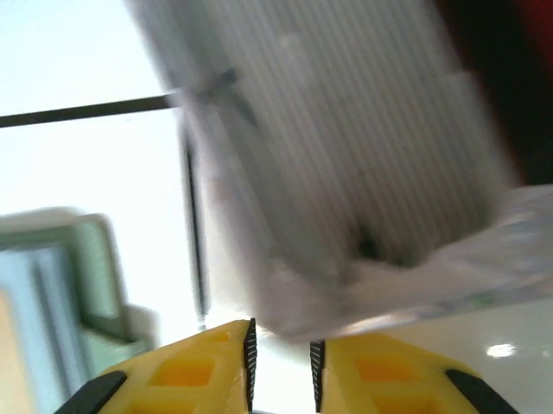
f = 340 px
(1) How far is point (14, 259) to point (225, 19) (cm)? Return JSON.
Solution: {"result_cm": 9.8}
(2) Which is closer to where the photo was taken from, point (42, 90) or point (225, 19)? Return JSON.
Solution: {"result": "point (225, 19)"}
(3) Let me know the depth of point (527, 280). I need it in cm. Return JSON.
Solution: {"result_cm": 7.9}
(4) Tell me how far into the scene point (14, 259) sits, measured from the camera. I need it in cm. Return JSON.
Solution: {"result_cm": 10.8}
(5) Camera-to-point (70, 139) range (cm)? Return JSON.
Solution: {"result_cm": 11.4}
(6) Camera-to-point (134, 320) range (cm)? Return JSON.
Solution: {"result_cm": 11.8}
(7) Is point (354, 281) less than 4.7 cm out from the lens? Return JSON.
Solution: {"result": false}
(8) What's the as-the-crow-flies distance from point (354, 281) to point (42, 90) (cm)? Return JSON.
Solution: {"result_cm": 11.8}
